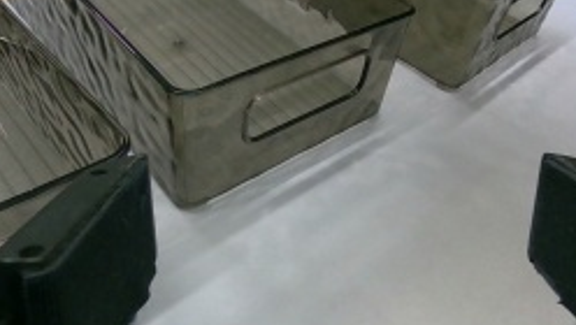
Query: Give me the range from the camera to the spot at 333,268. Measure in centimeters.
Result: 24.4 cm
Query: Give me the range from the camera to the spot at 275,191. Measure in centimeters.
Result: 27.3 cm
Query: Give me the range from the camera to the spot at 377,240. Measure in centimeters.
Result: 25.9 cm
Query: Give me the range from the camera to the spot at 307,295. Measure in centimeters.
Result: 23.2 cm
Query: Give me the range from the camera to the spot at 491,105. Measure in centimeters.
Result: 35.2 cm
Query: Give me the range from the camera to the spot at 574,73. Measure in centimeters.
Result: 39.5 cm
